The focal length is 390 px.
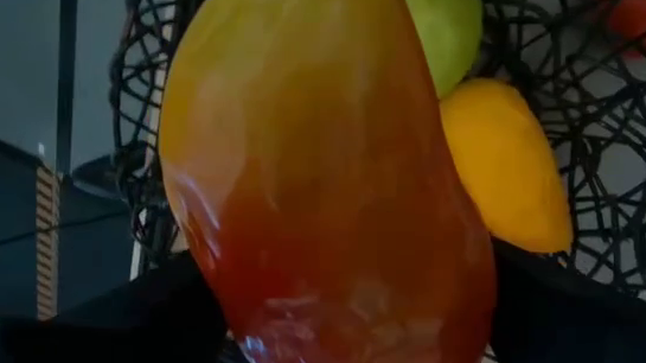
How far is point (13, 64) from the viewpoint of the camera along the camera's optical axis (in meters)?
1.390

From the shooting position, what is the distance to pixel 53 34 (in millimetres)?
1295

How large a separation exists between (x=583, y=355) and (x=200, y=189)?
0.073 metres

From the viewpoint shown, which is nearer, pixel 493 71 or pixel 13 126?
pixel 493 71

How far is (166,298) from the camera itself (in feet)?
0.214

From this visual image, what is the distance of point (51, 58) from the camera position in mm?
1330

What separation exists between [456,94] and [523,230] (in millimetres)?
89

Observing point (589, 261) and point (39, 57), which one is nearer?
point (589, 261)

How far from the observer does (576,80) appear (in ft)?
0.784

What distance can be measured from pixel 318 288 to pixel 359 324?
0.011m

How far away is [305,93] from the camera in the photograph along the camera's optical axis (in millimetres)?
65

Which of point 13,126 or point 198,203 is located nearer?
point 198,203

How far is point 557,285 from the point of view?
0.237ft

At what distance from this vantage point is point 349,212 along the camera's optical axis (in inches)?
2.72

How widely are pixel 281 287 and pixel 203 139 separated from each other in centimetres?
3.1

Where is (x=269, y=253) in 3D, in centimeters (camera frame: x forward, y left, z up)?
(7.1, 1.0, -1.3)

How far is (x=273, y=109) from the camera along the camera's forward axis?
0.215 feet

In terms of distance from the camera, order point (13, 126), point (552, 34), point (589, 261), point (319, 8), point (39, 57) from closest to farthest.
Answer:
point (319, 8) → point (552, 34) → point (589, 261) → point (39, 57) → point (13, 126)

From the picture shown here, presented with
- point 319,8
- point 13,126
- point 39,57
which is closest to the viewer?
point 319,8

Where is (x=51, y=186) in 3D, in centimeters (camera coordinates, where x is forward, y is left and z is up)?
(154.8, 110.7, -2.2)

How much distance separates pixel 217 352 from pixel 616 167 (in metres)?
0.281

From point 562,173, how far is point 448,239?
8.99 inches

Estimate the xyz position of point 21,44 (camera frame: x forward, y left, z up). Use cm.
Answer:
(134.6, 106.8, 48.5)
